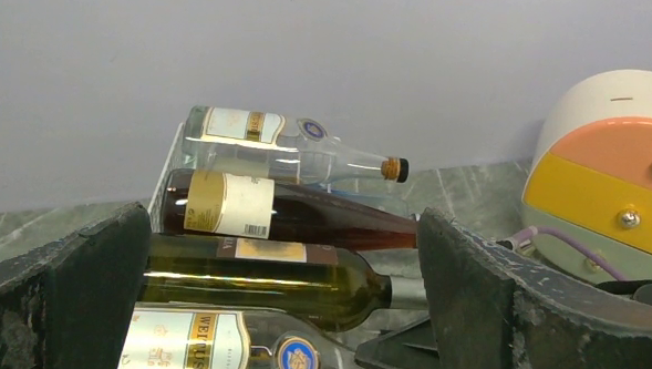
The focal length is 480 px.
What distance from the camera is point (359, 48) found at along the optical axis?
645 millimetres

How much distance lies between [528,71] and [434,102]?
16.3 cm

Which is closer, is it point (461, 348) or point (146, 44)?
point (461, 348)

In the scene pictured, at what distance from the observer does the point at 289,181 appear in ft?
1.716

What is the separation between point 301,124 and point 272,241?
160 mm

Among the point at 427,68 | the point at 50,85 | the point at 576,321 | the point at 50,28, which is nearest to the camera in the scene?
the point at 576,321

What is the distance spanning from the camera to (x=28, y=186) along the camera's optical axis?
62.2 centimetres

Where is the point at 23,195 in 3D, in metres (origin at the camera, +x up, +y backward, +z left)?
(-0.015, -0.627, 0.411)

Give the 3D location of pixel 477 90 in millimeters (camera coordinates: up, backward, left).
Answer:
(148, -753, -237)

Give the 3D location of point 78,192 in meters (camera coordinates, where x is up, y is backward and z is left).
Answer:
(-0.011, -0.650, 0.347)

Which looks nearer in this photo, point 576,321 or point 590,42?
point 576,321

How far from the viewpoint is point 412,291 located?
42.9cm

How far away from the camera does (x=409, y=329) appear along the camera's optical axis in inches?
14.07

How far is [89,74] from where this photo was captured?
0.558m

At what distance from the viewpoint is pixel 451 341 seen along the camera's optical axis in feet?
0.392

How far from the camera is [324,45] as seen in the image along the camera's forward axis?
629mm

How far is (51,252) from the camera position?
9.9cm

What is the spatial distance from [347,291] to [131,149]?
38.5 cm

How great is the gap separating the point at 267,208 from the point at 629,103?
0.439 m

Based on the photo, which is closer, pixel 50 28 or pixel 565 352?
pixel 565 352

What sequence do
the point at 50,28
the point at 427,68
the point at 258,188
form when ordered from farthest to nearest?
the point at 427,68, the point at 50,28, the point at 258,188

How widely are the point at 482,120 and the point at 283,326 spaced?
0.578 m

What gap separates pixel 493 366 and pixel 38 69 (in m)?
0.600
